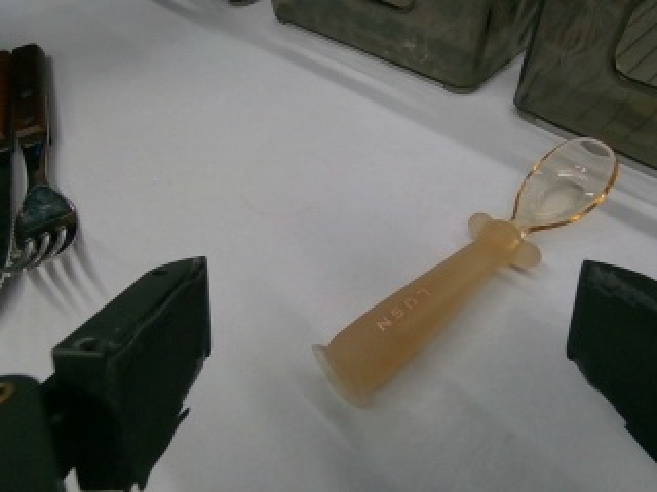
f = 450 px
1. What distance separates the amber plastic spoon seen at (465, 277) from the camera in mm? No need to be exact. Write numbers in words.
One hundred thirty-nine millimetres.
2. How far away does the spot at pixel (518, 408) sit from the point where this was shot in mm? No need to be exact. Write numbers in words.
One hundred twenty-one millimetres.
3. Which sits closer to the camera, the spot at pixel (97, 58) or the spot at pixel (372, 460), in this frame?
The spot at pixel (372, 460).
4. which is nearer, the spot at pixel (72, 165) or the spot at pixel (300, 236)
The spot at pixel (300, 236).
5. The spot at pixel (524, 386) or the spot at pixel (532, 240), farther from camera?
The spot at pixel (532, 240).
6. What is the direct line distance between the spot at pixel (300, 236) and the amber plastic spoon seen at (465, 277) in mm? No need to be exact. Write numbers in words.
Sixty-two millimetres.
